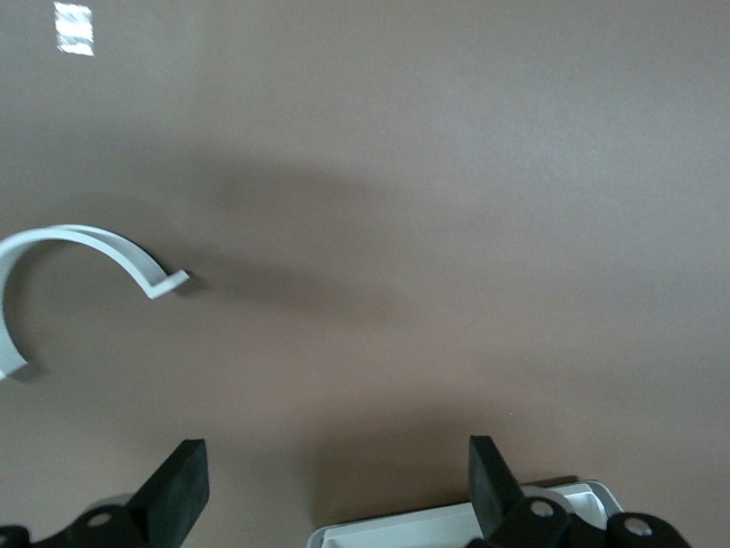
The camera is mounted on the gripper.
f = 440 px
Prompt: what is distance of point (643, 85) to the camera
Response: 31.7 centimeters

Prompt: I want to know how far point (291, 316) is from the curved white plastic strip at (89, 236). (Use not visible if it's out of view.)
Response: 16.5 centimeters

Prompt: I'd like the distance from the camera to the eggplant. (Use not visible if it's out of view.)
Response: not visible

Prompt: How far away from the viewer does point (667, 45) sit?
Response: 31.0 centimeters

